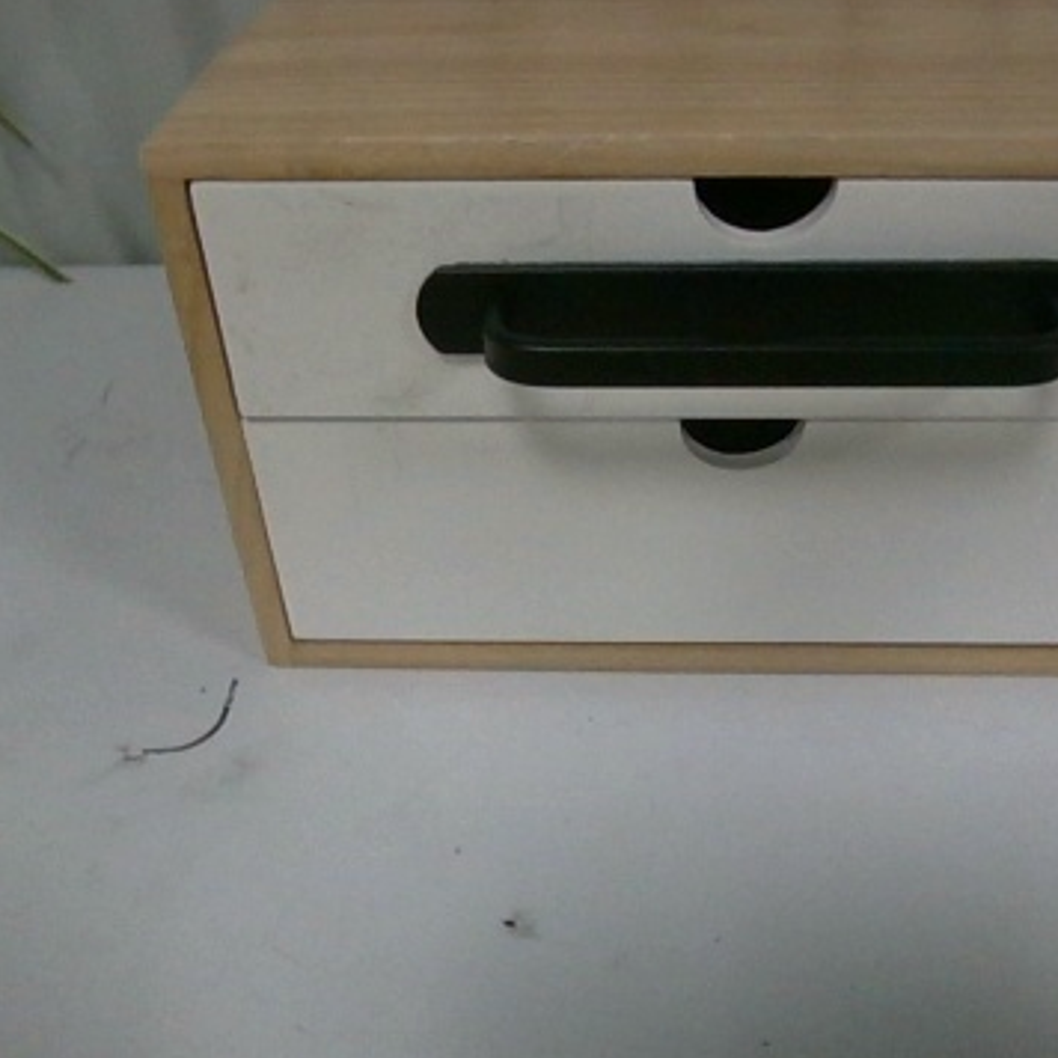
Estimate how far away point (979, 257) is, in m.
0.325
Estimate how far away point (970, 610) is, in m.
0.401
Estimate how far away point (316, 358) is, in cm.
35.6
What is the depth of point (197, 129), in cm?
33.0
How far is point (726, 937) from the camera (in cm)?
35.4
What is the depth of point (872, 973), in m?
0.347
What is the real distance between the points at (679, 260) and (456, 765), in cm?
19.6
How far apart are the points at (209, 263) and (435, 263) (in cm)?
6.6
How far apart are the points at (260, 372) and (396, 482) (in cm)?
5.8
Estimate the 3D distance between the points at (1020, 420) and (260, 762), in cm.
28.0
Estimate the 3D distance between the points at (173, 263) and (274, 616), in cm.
14.8
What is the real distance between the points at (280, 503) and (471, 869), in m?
0.135
